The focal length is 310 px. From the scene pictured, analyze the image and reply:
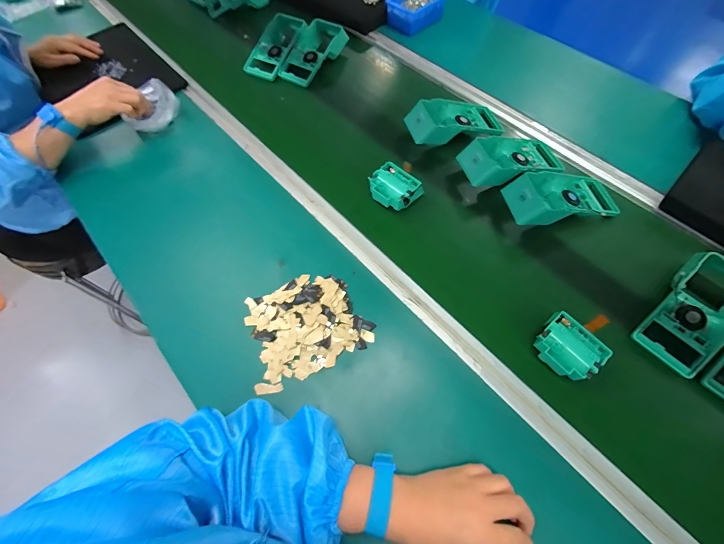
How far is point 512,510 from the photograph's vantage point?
316mm

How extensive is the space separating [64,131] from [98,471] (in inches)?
22.91

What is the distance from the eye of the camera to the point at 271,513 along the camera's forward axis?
293mm

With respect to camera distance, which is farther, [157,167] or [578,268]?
[157,167]

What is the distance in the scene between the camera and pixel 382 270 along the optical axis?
49.1 centimetres

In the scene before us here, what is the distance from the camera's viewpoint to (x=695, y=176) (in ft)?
1.725

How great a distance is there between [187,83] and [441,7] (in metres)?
0.645

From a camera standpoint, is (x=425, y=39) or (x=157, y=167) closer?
(x=157, y=167)

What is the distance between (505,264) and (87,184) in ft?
2.474

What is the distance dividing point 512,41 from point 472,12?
0.511ft

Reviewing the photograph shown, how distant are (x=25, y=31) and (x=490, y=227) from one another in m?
1.293

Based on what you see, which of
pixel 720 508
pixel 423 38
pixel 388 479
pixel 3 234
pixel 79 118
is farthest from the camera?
pixel 423 38

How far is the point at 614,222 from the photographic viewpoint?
0.533 metres

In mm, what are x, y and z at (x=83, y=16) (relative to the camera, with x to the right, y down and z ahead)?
(-777, -711, 873)

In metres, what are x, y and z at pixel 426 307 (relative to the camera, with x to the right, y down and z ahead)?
(0.096, 0.052, 0.464)

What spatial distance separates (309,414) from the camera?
355mm

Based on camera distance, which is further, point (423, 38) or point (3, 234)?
point (423, 38)

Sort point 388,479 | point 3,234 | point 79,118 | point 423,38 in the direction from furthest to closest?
point 423,38 → point 3,234 → point 79,118 → point 388,479

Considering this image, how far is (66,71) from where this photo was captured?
0.698 meters

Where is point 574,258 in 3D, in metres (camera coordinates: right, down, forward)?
(0.337, -0.022, 0.496)

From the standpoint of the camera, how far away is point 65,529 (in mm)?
186

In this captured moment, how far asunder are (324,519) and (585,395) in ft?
1.379

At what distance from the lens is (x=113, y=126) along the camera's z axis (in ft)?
2.111
